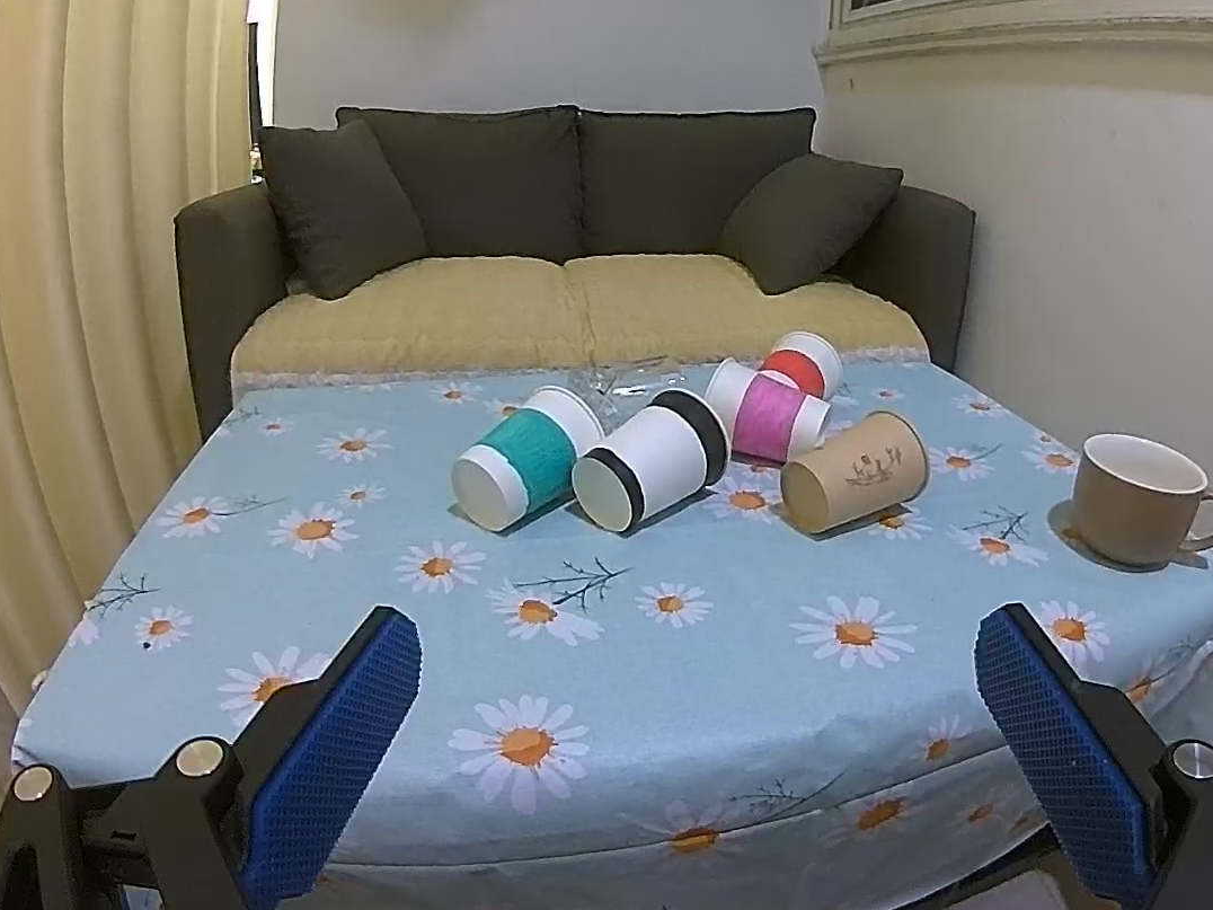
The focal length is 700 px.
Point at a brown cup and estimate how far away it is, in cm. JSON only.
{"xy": [877, 466], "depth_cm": 45.0}
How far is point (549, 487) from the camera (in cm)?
44.4
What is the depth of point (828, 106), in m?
1.644
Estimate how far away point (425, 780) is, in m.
0.251
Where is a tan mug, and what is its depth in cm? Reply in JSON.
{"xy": [1140, 492], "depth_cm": 39.2}
